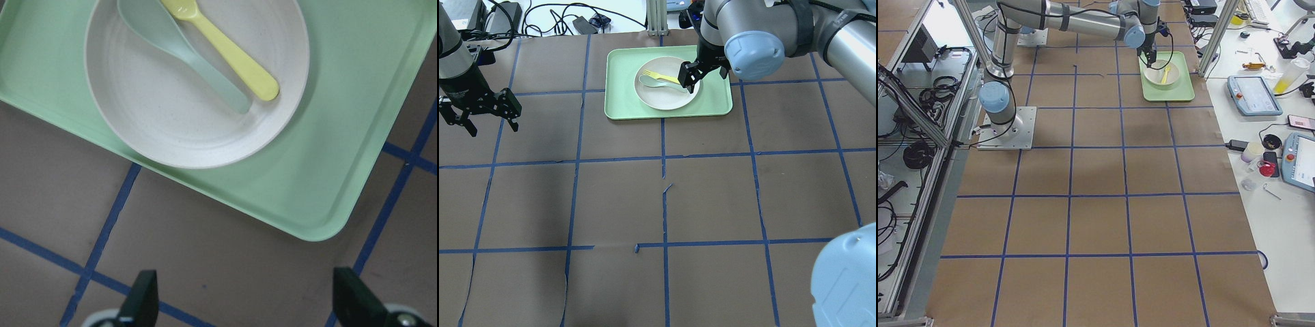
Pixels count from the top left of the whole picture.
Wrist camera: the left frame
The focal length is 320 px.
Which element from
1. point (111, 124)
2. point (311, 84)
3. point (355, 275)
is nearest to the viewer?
point (355, 275)

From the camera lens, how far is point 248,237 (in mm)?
315

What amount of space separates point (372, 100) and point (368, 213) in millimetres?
111

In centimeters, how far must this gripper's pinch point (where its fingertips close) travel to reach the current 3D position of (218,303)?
17.8

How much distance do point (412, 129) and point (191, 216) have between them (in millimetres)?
233

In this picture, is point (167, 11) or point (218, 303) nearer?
point (167, 11)

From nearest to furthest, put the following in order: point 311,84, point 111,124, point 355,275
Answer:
1. point 355,275
2. point 111,124
3. point 311,84

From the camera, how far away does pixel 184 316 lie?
31.9 cm

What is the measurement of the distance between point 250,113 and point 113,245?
7.40 inches

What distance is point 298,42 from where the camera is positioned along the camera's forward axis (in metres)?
0.291

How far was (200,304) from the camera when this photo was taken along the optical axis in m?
0.318

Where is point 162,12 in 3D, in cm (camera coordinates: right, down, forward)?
(-5.3, -14.3, 29.6)

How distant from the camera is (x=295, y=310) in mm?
318

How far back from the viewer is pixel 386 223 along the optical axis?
313 mm

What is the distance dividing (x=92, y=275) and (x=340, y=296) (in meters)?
0.266

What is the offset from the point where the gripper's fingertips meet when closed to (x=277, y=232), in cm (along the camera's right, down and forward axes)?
(4.5, 1.0, 15.4)

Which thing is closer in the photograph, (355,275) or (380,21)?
(355,275)

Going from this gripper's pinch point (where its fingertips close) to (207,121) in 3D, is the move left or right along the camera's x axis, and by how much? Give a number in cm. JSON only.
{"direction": "left", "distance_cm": 2.3}

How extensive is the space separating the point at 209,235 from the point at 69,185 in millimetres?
147

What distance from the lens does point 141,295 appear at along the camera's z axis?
121 millimetres

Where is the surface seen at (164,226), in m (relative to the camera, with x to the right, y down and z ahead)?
(-0.054, 0.062, 0.315)

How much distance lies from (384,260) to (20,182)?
370mm

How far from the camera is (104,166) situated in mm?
313

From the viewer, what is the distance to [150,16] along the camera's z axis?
29.8 cm

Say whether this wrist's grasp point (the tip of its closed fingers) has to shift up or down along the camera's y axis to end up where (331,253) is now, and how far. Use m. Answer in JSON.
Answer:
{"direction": "down", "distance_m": 0.031}

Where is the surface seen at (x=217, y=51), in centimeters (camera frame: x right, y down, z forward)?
(-0.2, -10.8, 30.2)

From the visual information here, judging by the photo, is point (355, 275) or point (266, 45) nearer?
point (355, 275)
